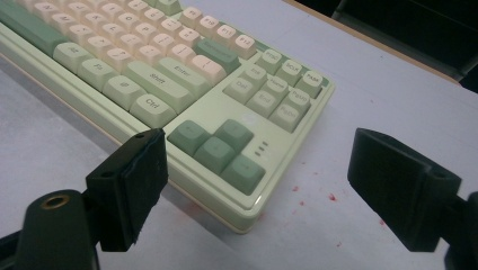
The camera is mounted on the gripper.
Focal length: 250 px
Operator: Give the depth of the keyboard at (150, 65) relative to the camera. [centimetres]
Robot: 17.4
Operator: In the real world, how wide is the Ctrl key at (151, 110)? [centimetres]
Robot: 2.2
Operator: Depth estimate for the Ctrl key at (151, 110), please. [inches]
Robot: 5.6
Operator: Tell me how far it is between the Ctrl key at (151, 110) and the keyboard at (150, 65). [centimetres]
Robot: 4.8
